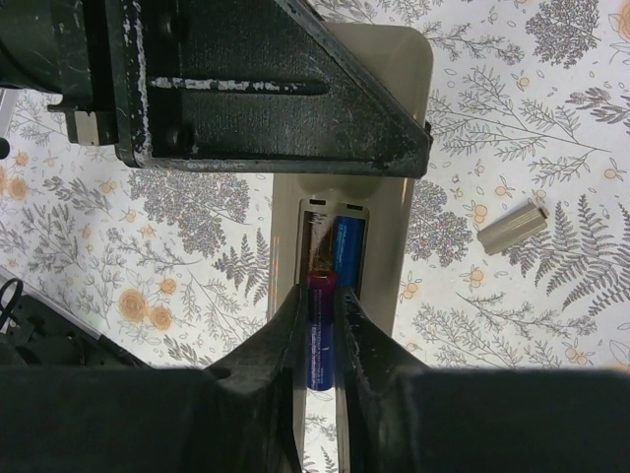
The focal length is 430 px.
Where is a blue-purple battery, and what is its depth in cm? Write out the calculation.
Position in the image: (321, 278)
Opposite edges: (321, 271), (321, 390)
Size in the image = 390 - 271 = 119 px
True size ≈ 4.3 cm
Distance from the camera = focal length · true size / size in the image = 430 · 4.3 / 119 = 15.5 cm
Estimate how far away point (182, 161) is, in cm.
12.0
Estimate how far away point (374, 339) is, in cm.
9.4
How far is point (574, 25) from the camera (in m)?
0.359
